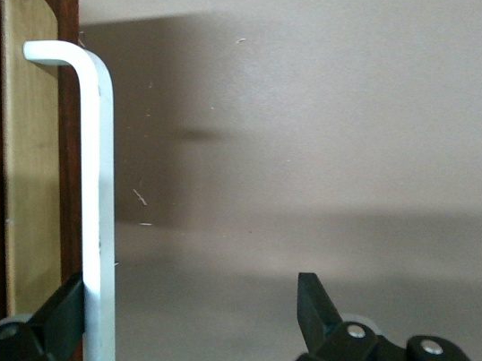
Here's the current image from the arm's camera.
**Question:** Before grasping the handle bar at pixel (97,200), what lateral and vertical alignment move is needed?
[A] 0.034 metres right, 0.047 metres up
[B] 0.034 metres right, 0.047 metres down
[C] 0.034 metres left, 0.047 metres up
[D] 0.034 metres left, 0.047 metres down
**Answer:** C

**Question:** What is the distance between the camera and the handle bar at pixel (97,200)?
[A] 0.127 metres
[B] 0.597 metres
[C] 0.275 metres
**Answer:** A

